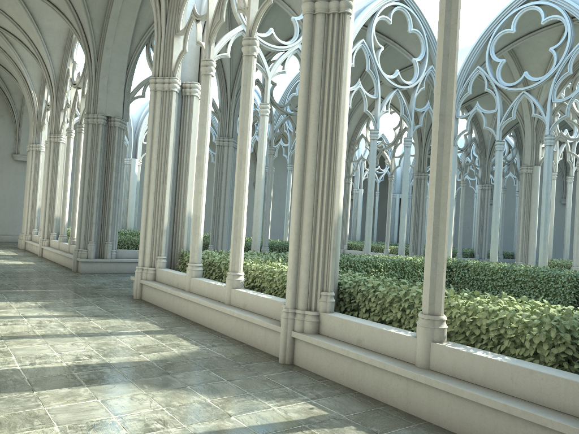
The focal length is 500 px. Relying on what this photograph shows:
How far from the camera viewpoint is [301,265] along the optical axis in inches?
214

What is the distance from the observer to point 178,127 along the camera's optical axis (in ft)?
30.9

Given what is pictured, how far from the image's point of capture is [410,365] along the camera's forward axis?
427cm

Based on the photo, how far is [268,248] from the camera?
16.9 metres

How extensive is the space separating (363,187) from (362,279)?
3094 cm

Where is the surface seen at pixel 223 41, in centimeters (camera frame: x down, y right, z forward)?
(-349, -131, 997)

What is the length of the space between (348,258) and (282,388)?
6654mm

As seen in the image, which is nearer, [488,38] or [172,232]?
[172,232]

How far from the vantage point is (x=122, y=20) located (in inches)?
499

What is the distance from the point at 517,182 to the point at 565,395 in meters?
24.5

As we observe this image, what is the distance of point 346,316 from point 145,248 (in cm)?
517

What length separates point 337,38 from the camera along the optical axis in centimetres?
544

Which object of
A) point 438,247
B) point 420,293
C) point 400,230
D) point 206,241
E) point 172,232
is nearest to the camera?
point 438,247

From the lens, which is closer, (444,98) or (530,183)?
(444,98)

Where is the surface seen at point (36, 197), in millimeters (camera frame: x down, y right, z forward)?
(-748, -9701, 19225)

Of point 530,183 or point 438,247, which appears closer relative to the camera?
point 438,247

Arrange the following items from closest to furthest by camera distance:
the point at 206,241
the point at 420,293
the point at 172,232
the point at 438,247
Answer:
the point at 438,247, the point at 420,293, the point at 172,232, the point at 206,241

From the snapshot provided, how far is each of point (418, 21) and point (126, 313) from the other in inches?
419

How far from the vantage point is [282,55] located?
1086 cm

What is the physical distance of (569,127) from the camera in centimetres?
2524

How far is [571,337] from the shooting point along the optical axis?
387cm

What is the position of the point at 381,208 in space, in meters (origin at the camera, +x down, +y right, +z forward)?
(-0.66, 6.93, 37.61)

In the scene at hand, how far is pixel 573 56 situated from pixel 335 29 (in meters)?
8.87
